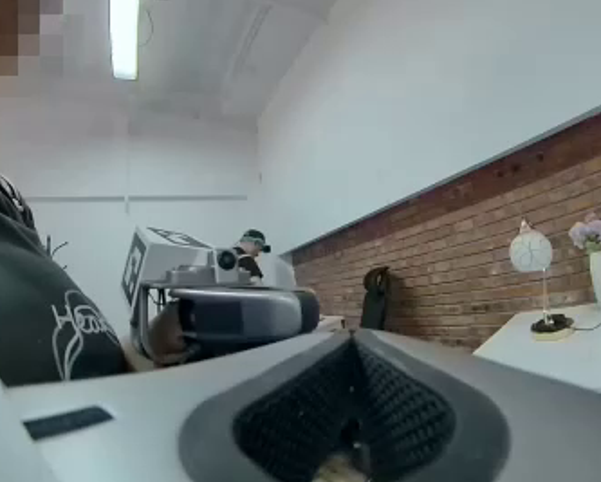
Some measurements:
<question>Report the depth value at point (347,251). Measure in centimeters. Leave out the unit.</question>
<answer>209</answer>
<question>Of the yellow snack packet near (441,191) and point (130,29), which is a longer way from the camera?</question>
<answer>yellow snack packet not found</answer>
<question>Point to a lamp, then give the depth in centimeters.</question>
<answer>(533,251), 62 cm</answer>
